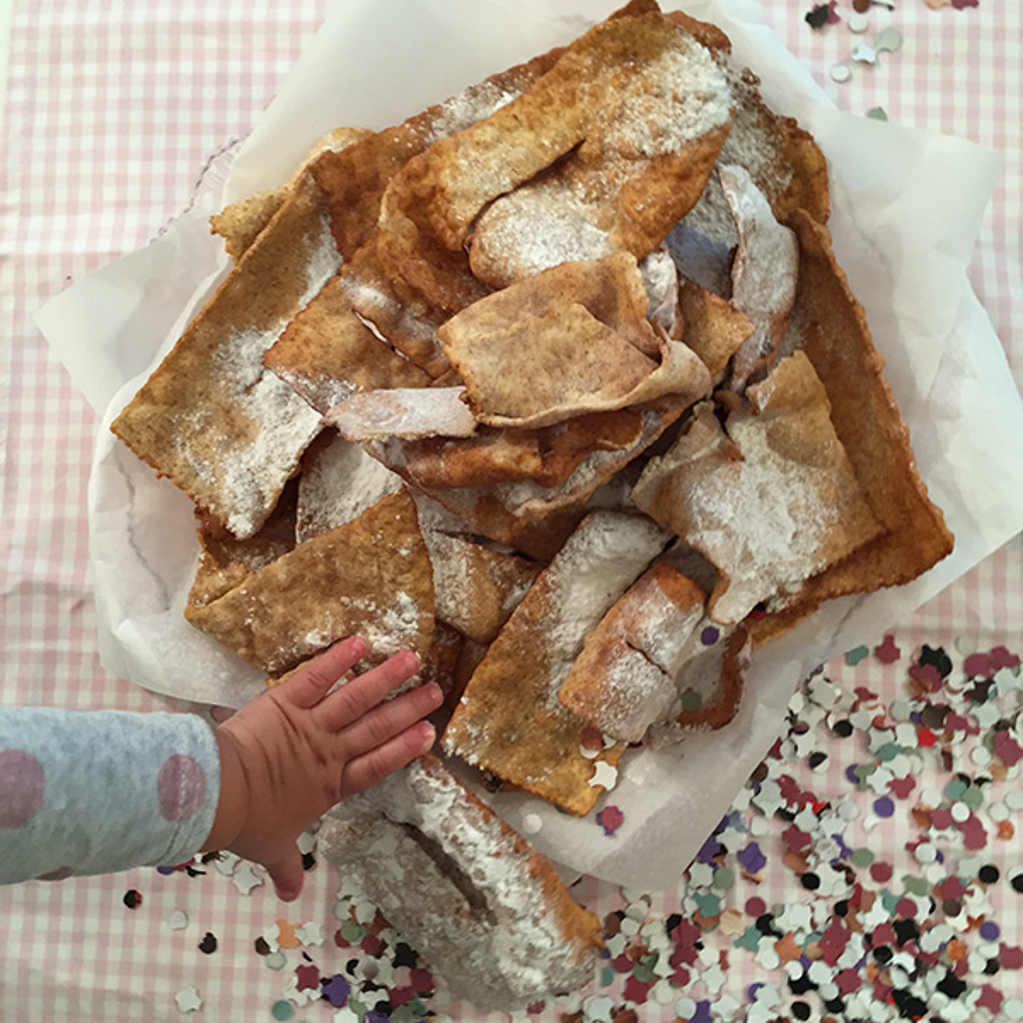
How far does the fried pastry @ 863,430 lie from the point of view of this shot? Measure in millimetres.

Estimated at 663 millimetres.

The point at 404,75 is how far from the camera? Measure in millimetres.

Roughly 707 millimetres.

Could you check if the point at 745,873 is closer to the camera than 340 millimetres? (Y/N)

N

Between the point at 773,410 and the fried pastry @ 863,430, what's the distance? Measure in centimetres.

Best guess: 4.0 centimetres.

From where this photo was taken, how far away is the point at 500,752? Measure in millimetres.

It's about 672 millimetres away.

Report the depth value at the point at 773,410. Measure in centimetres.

Roughly 65.1 centimetres from the viewpoint.

